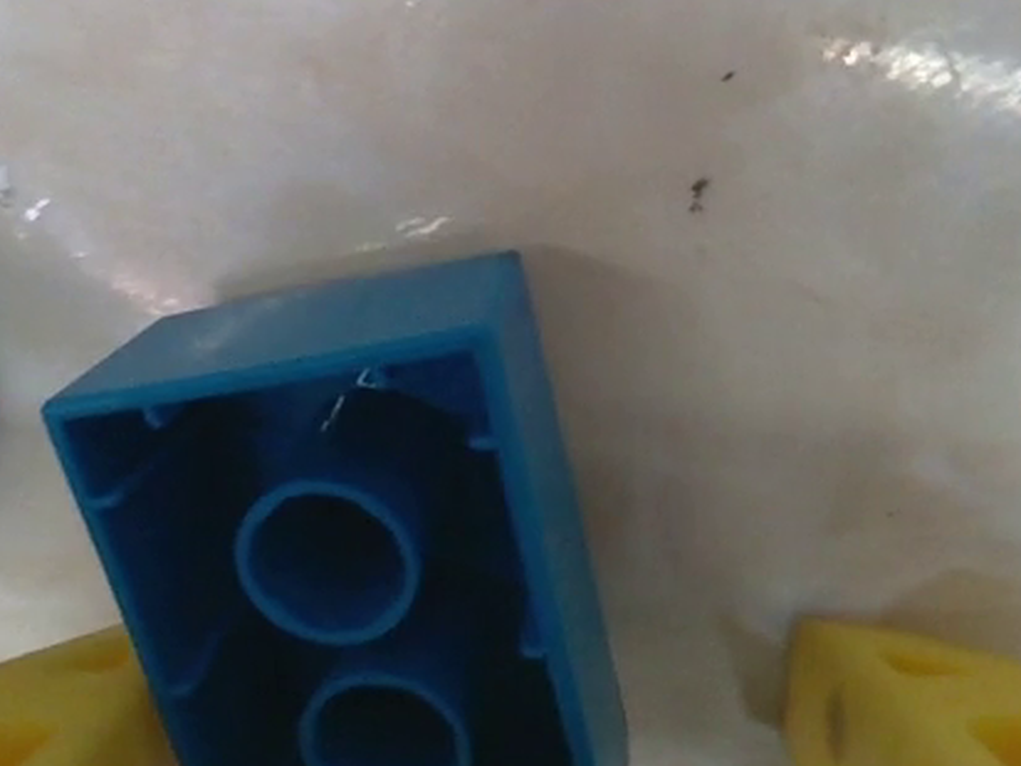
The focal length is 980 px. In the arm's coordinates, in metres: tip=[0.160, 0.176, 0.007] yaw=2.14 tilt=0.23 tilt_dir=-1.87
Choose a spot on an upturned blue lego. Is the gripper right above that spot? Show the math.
Upturned blue lego: pixel (359, 576)
Where the gripper would land: (511, 656)
Error right in the image ≈ -0.009 m
Error up in the image ≈ 0.017 m
Image right, in the arm's axes = (cos(yaw), sin(yaw)) = (cos(2.14), sin(2.14)) = (-0.539, 0.842)
Image up, in the arm's axes = (-sin(yaw), cos(yaw)) = (-0.842, -0.539)
Move = error right × image right + error up × image up = -0.009 × (-0.539, 0.842) + 0.017 × (-0.842, -0.539) = (-0.009, -0.017) m
New position = tip + move = (0.160, 0.176) + (-0.009, -0.017) = (0.151, 0.159) m
Length of the move = √((-0.009)² + (-0.017)²) = 0.019 m
Lined up (within 0.02 m)? 0.019 < 0.02, so yes
